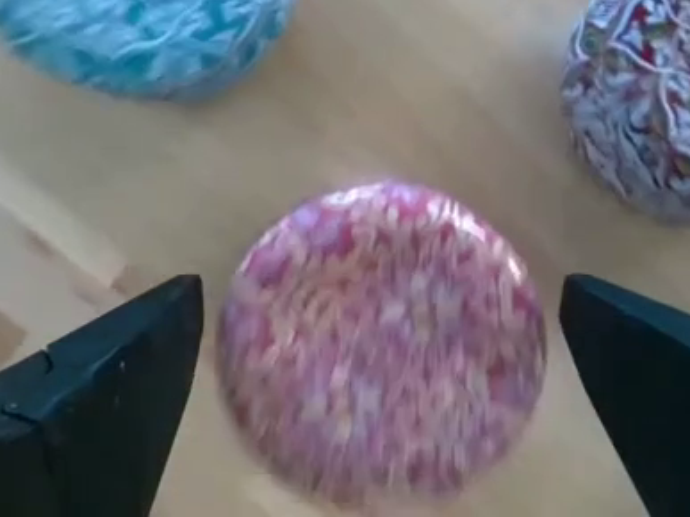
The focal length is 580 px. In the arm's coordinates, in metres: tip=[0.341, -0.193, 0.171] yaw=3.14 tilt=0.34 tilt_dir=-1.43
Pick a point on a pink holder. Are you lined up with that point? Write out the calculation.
Pink holder: at (382, 332)
Spot straight below the gripper: (395, 296)
Error right in the picture ≈ -0.002 m
Error up in the picture ≈ -0.006 m
Picture right, in the arm's axes = (cos(yaw), sin(yaw)) = (cos(3.14), sin(3.14)) = (-1.000, 0.002)
Picture up, in the arm's axes = (-sin(yaw), cos(yaw)) = (-0.002, -1.000)
Move = error right × picture right + error up × picture up = -0.002 × (-1.000, 0.002) + (-0.006) × (-0.002, -1.000) = (0.002, 0.006) m
Goal = tip + move = (0.341, -0.193) + (0.002, 0.006) = (0.343, -0.187) m
Length of the move = √(0.002² + 0.006²) = 0.006 m
Lined up (within 0.02 m)? 0.006 < 0.02, so yes
